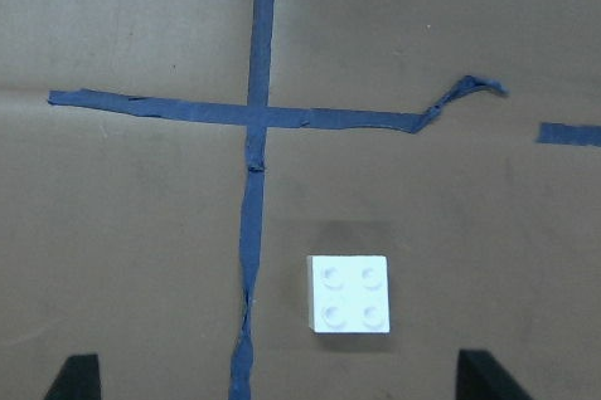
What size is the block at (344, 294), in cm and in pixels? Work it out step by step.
Physical size ≈ 3.3 cm
Edges: (309, 294), (387, 294)
Size in pixels = 387 - 309 = 78 px
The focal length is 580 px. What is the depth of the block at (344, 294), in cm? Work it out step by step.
Depth = focal length × physical size / size in pixels = 580 × 3.3 / 78 = 24.5 cm
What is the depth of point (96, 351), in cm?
26.8
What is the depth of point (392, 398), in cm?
26.1
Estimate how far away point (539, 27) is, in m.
0.291
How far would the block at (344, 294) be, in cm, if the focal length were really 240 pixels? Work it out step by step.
Depth = focal length × physical size / size in pixels = 240 × 3.3 / 78 = 10.2 cm
